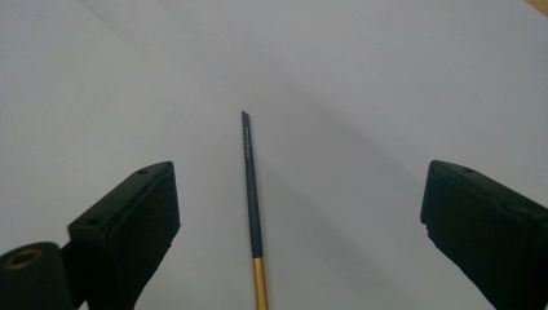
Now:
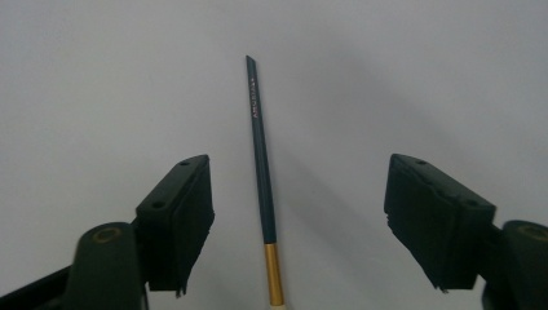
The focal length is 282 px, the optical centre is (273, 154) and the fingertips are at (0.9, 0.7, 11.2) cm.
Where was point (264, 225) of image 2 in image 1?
[252, 239]
